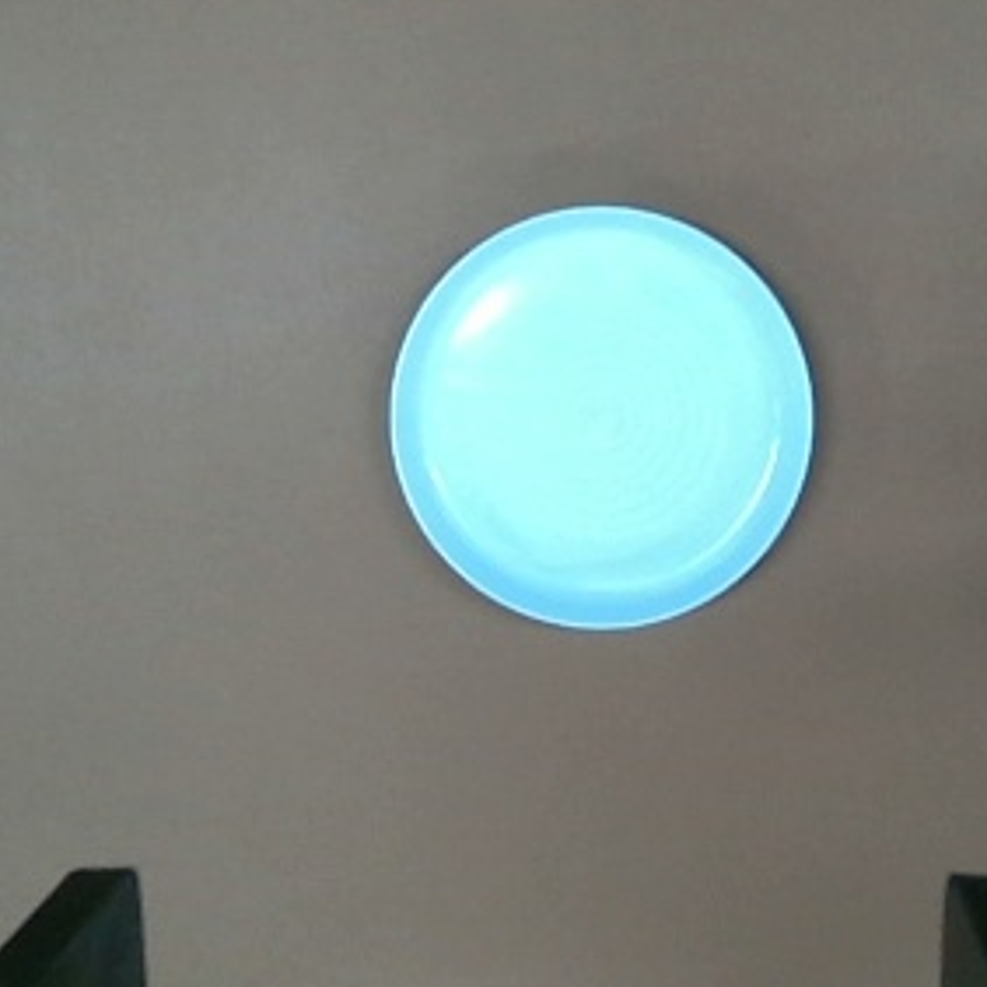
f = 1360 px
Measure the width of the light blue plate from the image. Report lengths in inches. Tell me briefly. roughly 7.2 inches
